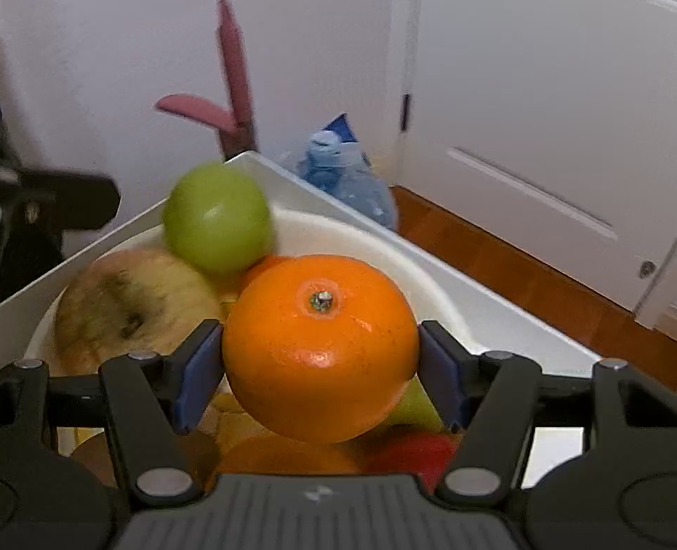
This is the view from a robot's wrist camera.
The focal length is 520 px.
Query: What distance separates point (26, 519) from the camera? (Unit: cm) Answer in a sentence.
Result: The distance between the camera and point (26, 519) comes out to 4.8 centimetres.
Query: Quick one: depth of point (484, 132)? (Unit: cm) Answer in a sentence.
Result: The distance between the camera and point (484, 132) comes out to 120.0 centimetres.
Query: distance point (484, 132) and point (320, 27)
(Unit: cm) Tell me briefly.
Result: As the crow flies, point (484, 132) to point (320, 27) is 47.4 centimetres.
